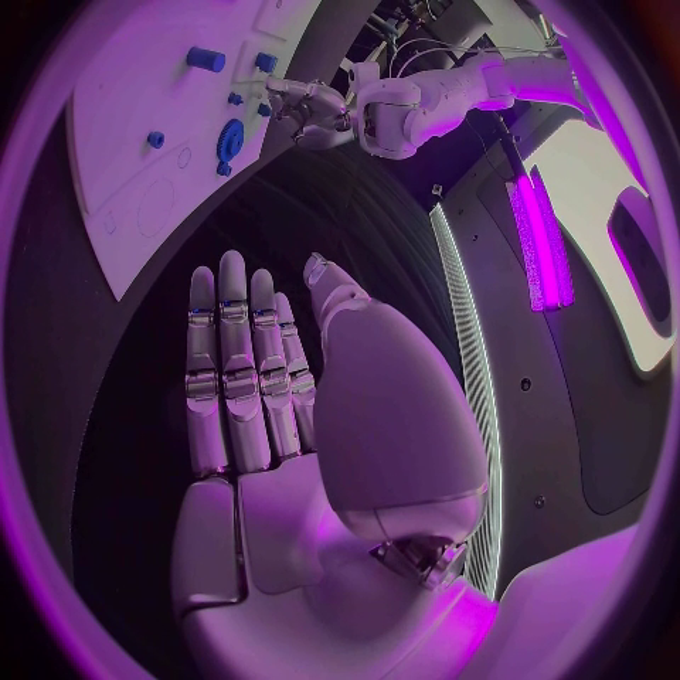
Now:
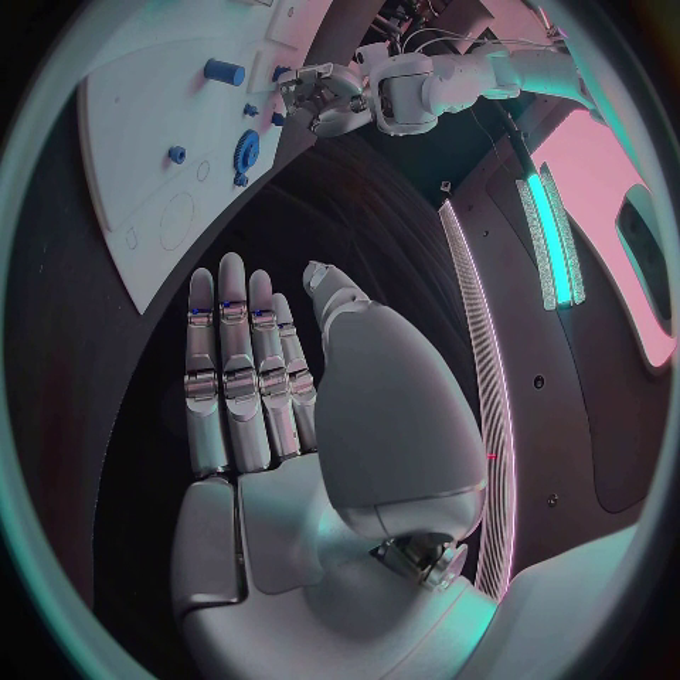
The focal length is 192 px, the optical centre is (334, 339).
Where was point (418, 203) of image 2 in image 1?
[409, 205]
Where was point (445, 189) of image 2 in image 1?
[436, 192]
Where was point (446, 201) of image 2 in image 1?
[437, 205]
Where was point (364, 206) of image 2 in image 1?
[354, 204]
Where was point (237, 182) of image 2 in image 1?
[220, 170]
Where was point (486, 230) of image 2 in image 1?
[476, 234]
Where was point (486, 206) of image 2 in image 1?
[477, 210]
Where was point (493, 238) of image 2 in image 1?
[483, 242]
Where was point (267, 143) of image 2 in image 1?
[252, 134]
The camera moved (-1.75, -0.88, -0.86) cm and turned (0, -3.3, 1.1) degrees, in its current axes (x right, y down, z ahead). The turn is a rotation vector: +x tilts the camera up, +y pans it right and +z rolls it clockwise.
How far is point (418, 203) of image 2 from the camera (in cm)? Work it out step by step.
Match in image 1: (409, 205)
Lens distortion: too large to triangulate
Estimated depth ≈ 181.5 cm
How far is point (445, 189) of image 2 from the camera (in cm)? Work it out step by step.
Match in image 1: (436, 192)
Lens distortion: too large to triangulate
Estimated depth ≈ 203.2 cm
